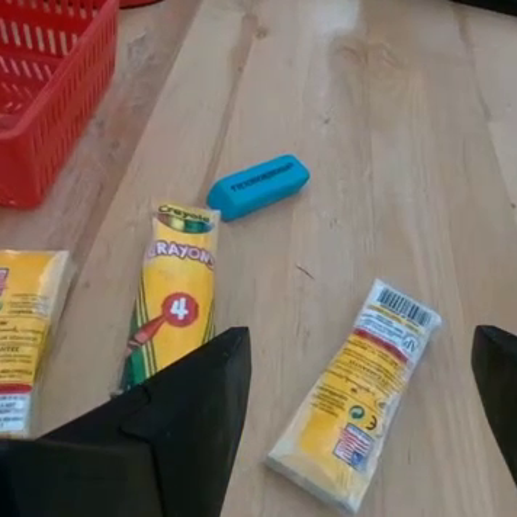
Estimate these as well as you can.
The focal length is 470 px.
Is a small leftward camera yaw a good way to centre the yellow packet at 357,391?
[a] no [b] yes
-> a
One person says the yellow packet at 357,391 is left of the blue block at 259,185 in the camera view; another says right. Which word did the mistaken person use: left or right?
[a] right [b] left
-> b
